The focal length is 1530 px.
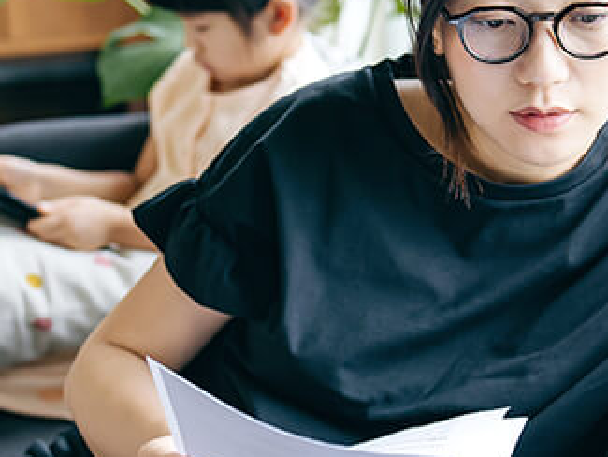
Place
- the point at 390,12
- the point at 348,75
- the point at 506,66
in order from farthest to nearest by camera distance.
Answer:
the point at 390,12 → the point at 348,75 → the point at 506,66

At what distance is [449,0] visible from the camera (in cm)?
113

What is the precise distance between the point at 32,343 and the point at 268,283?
0.64 meters

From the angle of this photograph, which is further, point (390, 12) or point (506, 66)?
point (390, 12)

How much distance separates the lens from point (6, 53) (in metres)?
3.99

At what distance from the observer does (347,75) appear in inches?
52.7

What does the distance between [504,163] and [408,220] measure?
0.09m

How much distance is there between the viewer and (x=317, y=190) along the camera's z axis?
1267 mm

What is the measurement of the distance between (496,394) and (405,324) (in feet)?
0.30

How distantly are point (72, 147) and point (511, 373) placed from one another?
1.17m

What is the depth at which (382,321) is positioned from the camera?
1238 millimetres

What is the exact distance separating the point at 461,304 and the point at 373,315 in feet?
0.24

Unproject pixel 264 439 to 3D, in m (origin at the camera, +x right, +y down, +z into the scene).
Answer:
(-0.02, 0.13, 0.94)

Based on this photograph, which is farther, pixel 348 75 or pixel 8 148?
pixel 8 148

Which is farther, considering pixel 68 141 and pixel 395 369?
pixel 68 141

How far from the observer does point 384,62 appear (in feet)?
4.42

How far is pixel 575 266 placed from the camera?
1.23m

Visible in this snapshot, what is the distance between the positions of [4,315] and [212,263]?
0.62 meters

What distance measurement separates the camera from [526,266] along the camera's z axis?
124 cm

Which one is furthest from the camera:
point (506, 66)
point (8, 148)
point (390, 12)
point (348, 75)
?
point (390, 12)

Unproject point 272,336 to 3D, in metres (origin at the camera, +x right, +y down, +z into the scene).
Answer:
(-0.03, 0.09, 1.27)

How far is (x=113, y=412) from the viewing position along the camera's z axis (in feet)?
4.28

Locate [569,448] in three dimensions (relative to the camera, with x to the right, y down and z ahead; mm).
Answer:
(217, 179, 1245)
